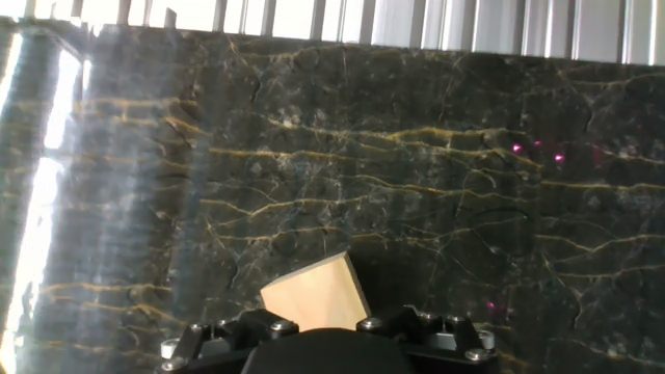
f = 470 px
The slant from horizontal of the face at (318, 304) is 4 deg.
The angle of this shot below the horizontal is 84 deg.
